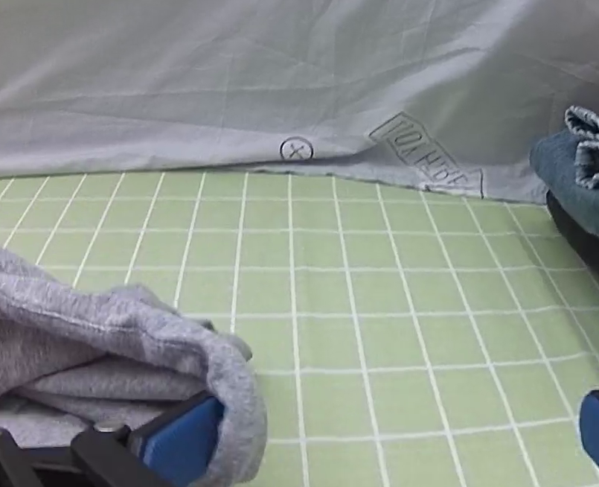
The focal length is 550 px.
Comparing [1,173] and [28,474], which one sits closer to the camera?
[28,474]

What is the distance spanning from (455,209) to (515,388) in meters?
0.199

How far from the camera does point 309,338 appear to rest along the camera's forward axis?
1.088 feet

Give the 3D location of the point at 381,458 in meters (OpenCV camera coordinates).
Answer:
(0.038, 0.108, 0.262)

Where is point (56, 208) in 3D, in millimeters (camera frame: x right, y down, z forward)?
(-210, -30, 442)

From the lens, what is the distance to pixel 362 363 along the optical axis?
1.033 ft

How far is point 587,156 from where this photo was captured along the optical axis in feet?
1.057

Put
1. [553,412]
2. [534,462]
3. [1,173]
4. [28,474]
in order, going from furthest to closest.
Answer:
[1,173] > [553,412] > [534,462] > [28,474]

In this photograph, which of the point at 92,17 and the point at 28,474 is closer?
the point at 28,474

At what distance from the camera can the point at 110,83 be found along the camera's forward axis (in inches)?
18.99

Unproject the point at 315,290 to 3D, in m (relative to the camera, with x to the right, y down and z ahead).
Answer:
(0.010, 0.031, 0.367)

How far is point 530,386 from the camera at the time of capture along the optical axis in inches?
11.74

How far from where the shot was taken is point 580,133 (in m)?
0.333

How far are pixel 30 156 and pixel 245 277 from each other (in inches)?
10.93

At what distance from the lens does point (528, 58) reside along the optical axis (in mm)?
415

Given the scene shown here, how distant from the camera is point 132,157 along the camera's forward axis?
49.2cm

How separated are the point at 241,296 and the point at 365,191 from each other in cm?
17.2

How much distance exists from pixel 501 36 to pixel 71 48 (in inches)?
14.89

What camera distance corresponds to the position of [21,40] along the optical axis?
1.469 ft

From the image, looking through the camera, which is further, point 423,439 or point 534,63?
point 534,63

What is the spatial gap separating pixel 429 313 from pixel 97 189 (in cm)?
30.4

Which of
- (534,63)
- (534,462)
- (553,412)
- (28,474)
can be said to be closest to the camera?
(28,474)

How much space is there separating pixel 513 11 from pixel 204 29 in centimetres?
25.9
